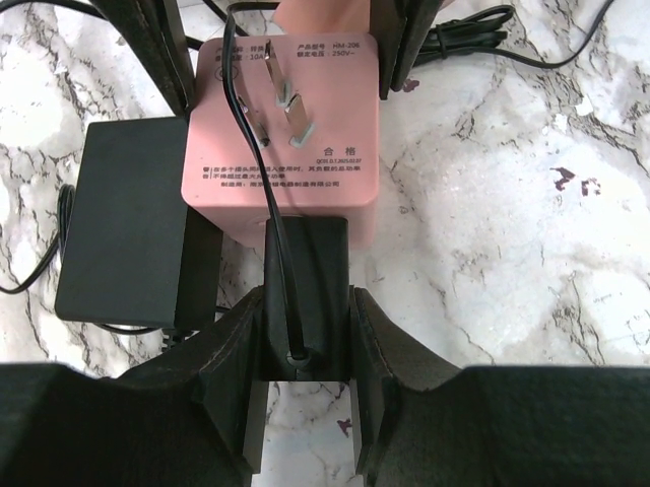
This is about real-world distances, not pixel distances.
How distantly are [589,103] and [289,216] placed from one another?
0.144 metres

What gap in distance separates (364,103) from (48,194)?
175mm

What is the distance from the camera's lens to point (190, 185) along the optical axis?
120 millimetres

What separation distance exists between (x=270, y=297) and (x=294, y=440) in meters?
0.080

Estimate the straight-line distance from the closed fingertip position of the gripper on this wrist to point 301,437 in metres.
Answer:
0.061

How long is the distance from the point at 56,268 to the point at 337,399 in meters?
0.150

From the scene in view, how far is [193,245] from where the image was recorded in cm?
13.2

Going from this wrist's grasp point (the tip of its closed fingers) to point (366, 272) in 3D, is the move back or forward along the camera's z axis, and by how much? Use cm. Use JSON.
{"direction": "forward", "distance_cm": 2.2}

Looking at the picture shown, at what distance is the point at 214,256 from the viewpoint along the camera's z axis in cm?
14.7

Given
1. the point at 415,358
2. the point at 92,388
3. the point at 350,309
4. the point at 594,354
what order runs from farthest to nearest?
the point at 594,354, the point at 350,309, the point at 415,358, the point at 92,388

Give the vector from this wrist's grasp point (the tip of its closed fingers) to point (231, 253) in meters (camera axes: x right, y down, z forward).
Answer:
(-0.038, -0.017, 0.032)

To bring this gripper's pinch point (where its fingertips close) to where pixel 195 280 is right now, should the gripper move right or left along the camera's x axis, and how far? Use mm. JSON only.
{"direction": "left", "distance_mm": 38}

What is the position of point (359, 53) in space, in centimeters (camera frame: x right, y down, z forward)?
(1.0, -6.2, 12.6)

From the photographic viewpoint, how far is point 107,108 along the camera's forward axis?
20.6cm

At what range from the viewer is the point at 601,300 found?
0.156 meters

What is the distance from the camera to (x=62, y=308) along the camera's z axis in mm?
125

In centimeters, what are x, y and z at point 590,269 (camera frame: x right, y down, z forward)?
(10.6, 0.8, 15.9)

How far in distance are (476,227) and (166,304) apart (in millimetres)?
125

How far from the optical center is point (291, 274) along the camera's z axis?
0.113 m

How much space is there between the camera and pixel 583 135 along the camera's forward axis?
0.554 feet

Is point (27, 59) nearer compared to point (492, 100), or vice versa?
point (492, 100)

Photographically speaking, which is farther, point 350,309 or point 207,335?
point 350,309

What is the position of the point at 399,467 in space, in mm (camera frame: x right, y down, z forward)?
(12, 37, 66)

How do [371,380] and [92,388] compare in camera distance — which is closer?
[92,388]

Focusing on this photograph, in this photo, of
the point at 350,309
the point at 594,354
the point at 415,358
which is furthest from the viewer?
the point at 594,354

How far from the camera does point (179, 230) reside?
0.127 metres

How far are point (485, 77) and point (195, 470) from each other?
187 millimetres
